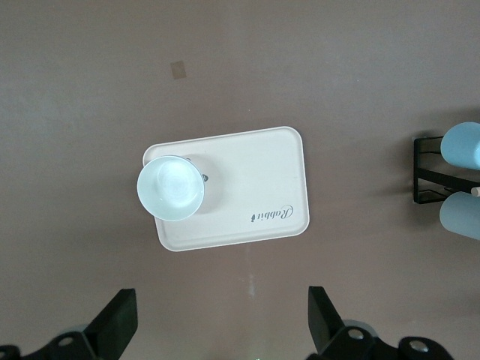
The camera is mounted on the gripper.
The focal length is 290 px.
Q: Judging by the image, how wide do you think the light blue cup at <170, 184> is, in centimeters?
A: 12 centimeters.
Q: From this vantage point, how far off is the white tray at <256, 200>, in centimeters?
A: 58 centimeters.
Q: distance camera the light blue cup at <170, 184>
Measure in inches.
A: 22 inches.
